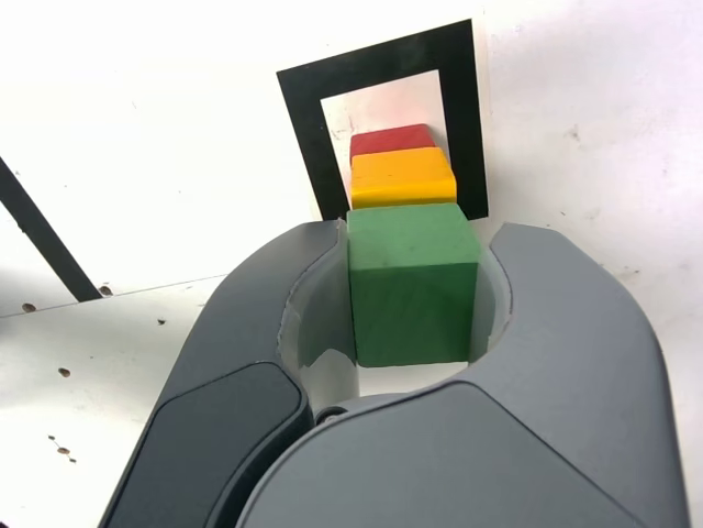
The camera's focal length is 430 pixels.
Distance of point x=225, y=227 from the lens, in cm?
26.6 centimetres

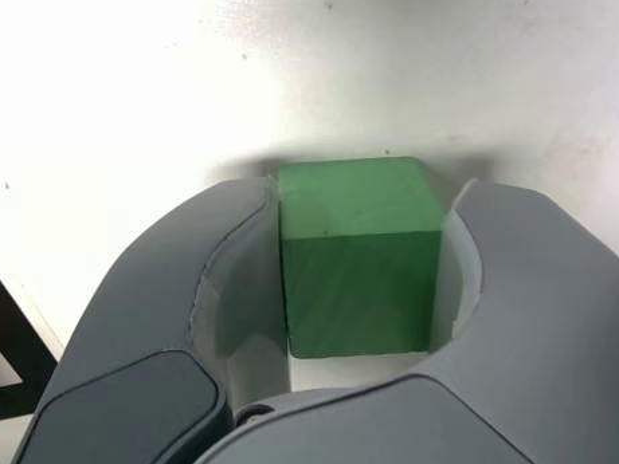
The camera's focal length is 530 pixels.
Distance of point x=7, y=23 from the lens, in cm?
12.8 centimetres

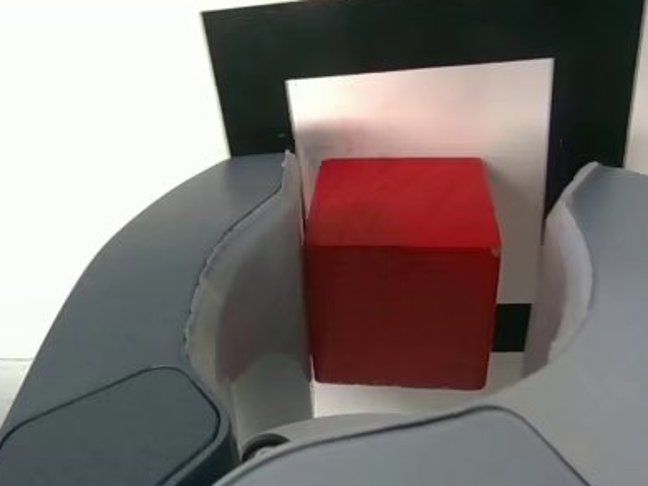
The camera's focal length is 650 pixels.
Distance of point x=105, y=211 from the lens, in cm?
18.3 centimetres

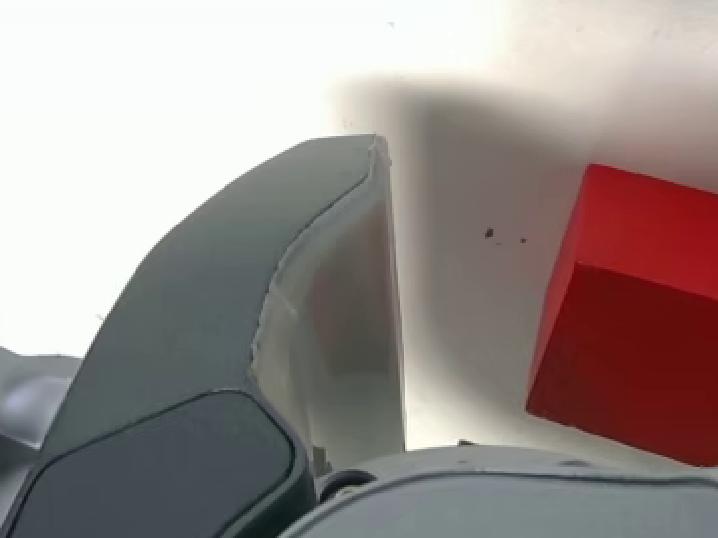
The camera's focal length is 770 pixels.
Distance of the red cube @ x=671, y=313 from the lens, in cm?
13.7 centimetres

